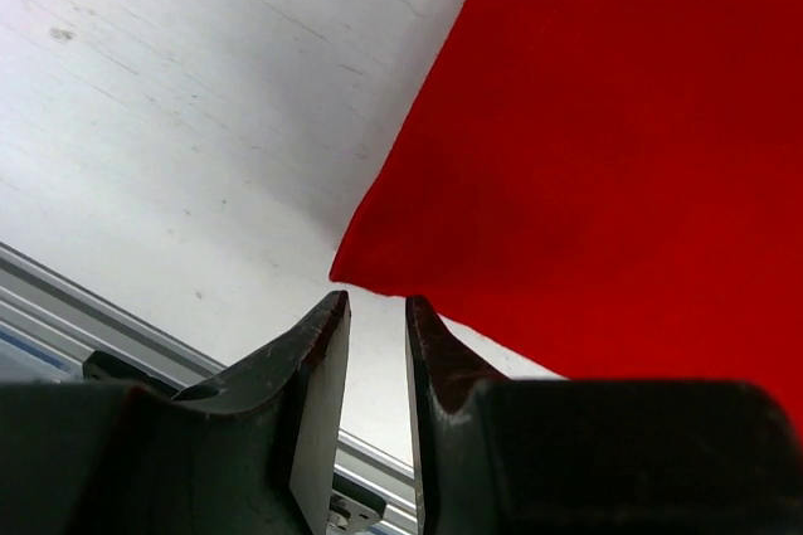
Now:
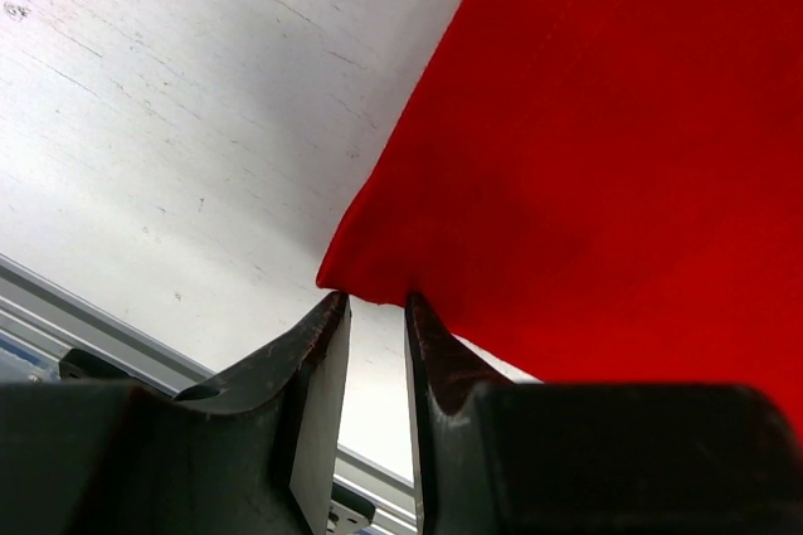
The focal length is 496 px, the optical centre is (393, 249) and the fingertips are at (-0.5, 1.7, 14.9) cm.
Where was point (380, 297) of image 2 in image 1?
[389, 290]
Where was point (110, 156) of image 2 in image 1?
[140, 164]
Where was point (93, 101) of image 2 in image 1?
[127, 114]
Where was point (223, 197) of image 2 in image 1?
[243, 198]
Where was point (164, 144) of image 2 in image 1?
[190, 151]
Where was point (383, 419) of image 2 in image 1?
[392, 412]
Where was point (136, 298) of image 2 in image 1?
[159, 299]
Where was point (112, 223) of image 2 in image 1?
[139, 226]
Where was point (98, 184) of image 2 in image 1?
[128, 189]
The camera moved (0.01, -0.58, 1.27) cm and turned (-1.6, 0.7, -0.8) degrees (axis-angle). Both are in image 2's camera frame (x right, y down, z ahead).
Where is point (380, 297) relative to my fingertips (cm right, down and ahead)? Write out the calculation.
In image 1: (389, 290)
Lens distortion: small
With the camera's turn undone = (389, 290) rotated by (1.6, -0.7, 0.8) degrees = (382, 276)
Parallax in y = 276 - 297 = -21 px
Pixels from centre = 276 - 249 = 27 px
Depth = (focal length · move down - pixels from centre · move ahead) / parallax = (496 · (-0.58) - 27 · 1.27) / (-21) = (-287.68 - 34.29) / (-21) = -321.97 / (-21) = 15.3 cm
Right of the camera = (x - centre x) · depth / focal length = (380 - 393) · 15.3 / 496 = -0.4 cm
Down from the camera = (y - centre y) · depth / focal length = (297 - 249) · 15.3 / 496 = 1.5 cm
From the fingertips = (right, down, depth) - fingertips = (-0.4, 1.5, 15.3) - (-0.5, 1.7, 14.9) = (0.1, -0.2, 0.4) cm
Would the fingertips close on that exact spot? yes
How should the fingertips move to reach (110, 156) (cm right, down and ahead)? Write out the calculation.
In image 1: (140, 164)
Lens distortion: small
With the camera's turn undone = (140, 164) rotated by (1.6, -0.7, 0.8) degrees = (132, 145)
Parallax in x = 132 - 110 = 22 px
Pixels from centre = 132 - 393 = -261 px
Depth = (focal length · move right - pixels from centre · move ahead) / parallax = (496 · 0.01 - (-261) · 1.27) / 22 = (4.96 - (-331.47)) / 22 = 336.43 / 22 = 15.3 cm
Right of the camera = (x - centre x) · depth / focal length = (110 - 393) · 15.3 / 496 = -8.7 cm
Down from the camera = (y - centre y) · depth / focal length = (156 - 249) · 15.3 / 496 = -2.9 cm
From the fingertips = (right, down, depth) - fingertips = (-8.7, -2.9, 15.3) - (-0.5, 1.7, 14.9) = (-8.2, -4.6, 0.4) cm
Would the fingertips close on that exact spot? no
